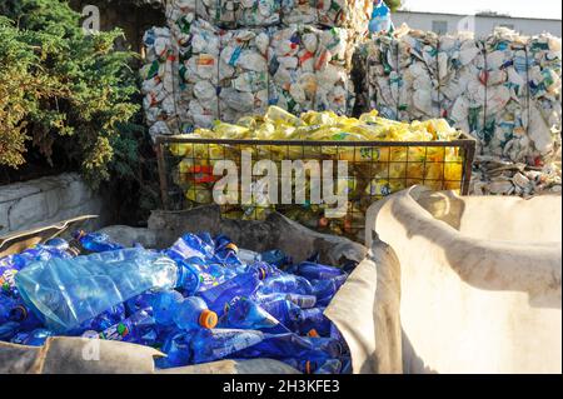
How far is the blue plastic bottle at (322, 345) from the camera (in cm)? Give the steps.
Edge pixels: (303, 339), (346, 347)
Real size ≈ 13.4 cm
Apparent size = √((346 - 303)² + (347 - 339)²) = 44 px
Focal length ≈ 570 px
Distance = focal length · real size / apparent size = 570 · 13.4 / 44 = 173.6 cm
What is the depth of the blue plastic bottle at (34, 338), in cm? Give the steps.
Edge pixels: (10, 342), (52, 333)
Real size ≈ 14.0 cm
Apparent size = √((52 - 10)² + (342 - 333)²) = 43 px
Distance = focal length · real size / apparent size = 570 · 14.0 / 43 = 185.6 cm
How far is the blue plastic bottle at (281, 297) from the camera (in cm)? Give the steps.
Edge pixels: (257, 297), (316, 302)
Real size ≈ 22.8 cm
Apparent size = √((316 - 257)² + (302 - 297)²) = 59 px
Distance = focal length · real size / apparent size = 570 · 22.8 / 59 = 220.3 cm
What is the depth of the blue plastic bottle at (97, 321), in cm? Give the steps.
Edge pixels: (71, 335), (124, 306)
Real size ≈ 20.3 cm
Apparent size = √((124 - 71)² + (335 - 306)²) = 60 px
Distance = focal length · real size / apparent size = 570 · 20.3 / 60 = 192.8 cm
